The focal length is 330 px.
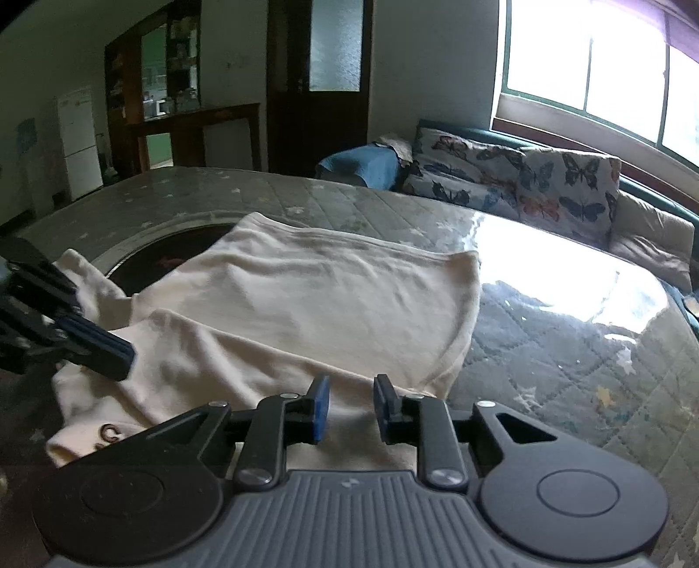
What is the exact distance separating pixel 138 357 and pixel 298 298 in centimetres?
14.0

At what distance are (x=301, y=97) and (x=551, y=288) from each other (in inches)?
101.95

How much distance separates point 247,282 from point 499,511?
11.03 inches

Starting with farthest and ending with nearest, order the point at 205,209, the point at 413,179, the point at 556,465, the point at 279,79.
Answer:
the point at 279,79 → the point at 413,179 → the point at 205,209 → the point at 556,465

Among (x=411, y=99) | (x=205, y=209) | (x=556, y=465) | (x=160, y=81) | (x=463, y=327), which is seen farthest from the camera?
(x=160, y=81)

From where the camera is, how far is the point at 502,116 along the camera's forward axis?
1984 mm

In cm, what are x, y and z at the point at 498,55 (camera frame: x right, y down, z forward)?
(86.9, -136.9, 142.2)

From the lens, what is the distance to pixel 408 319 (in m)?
0.251

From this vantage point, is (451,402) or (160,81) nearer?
(451,402)

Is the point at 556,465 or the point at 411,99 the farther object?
the point at 411,99

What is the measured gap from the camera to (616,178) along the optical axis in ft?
3.940

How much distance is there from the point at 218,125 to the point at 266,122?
532mm

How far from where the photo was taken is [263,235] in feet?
1.233

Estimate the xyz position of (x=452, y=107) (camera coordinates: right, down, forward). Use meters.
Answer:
(0.615, -1.076, 1.689)

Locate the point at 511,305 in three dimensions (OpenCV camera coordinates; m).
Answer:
(0.156, 0.018, 0.285)

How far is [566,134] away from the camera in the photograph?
1785mm

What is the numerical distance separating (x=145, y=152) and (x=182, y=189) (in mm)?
3777

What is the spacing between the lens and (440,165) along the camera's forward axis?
1600mm

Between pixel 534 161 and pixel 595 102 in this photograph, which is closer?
pixel 534 161

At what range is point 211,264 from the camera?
31.1 centimetres

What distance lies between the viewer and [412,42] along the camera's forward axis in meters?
1.573

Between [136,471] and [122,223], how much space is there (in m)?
0.536

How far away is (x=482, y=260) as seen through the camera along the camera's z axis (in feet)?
1.169
